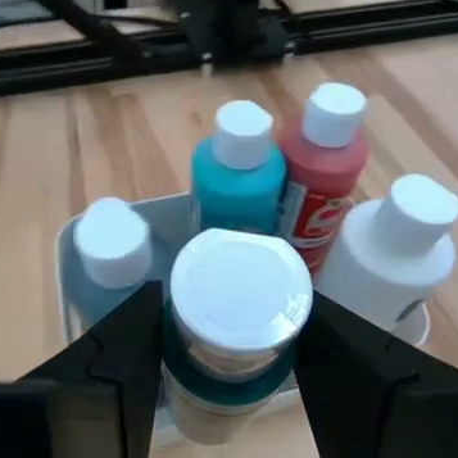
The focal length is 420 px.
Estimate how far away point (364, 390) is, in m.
0.067
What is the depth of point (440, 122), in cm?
46.0
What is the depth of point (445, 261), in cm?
16.2
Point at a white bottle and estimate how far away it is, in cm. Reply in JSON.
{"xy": [389, 261], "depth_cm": 16.1}
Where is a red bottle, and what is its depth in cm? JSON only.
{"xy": [321, 141], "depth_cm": 21.6}
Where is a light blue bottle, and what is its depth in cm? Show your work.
Pixel: (239, 164)
Edge pixels: (192, 165), (285, 169)
Apparent span = sqrt((285 - 192)^2 + (169 - 165)^2) = 93 px
True span: about 4.7 cm
Distance = focal length * true span / apparent span = 420 * 4.7 / 93 = 21.2 cm
